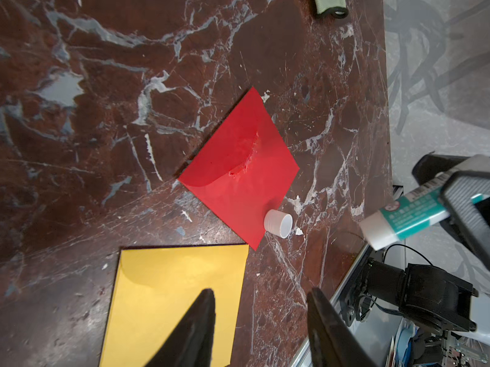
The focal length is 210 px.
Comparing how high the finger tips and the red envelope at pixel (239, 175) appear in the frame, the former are lower.
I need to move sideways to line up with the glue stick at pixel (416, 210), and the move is 4 inches to the right.
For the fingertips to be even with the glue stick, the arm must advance 2 inches.
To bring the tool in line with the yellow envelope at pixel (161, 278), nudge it left.
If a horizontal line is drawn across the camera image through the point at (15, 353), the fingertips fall above it.
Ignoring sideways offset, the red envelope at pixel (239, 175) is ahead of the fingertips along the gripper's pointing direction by 4 inches.
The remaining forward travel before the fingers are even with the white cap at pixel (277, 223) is 4 inches.
